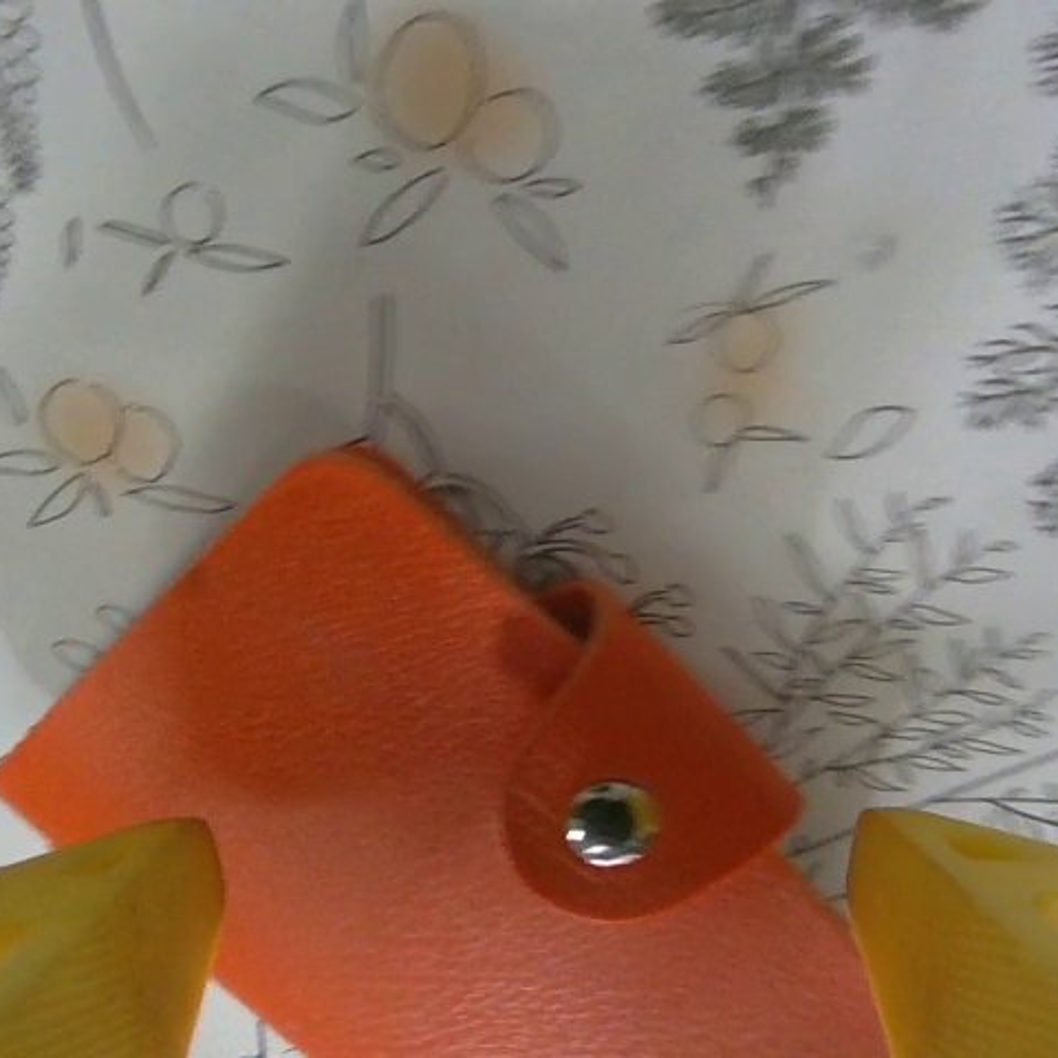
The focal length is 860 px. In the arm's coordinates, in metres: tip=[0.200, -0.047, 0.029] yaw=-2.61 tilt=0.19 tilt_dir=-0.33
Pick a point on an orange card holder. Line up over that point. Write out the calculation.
Orange card holder: at (499, 832)
Where the gripper would land: (540, 835)
Error right in the image ~ -0.005 m
Error up in the image ~ -0.003 m
Image right, in the arm's axes = (cos(yaw), sin(yaw)) = (cos(-2.61), sin(-2.61)) = (-0.862, -0.507)
Image up, in the arm's axes = (-sin(yaw), cos(yaw)) = (0.507, -0.862)
Move = error right * image right + error up * image up = -0.005 * (-0.862, -0.507) + (-0.003) * (0.507, -0.862) = (0.003, 0.005) m
Target = tip + move = (0.200, -0.047) + (0.003, 0.005) = (0.203, -0.042) m
Length of the move = sqrt(0.003**2 + 0.005**2) = 0.006 m
Lined up before the move (within 0.02 m)? 0.006 < 0.02, so yes
